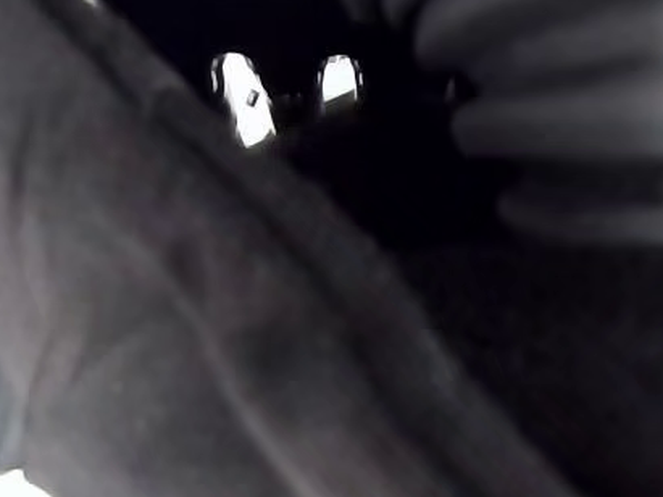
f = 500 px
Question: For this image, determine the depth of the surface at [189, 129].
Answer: approximately 64 mm

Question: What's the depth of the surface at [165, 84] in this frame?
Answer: approximately 66 mm

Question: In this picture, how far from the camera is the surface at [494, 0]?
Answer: approximately 69 mm

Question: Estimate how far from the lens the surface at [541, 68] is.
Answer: approximately 71 mm

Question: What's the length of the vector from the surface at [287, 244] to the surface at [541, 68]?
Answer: approximately 44 mm

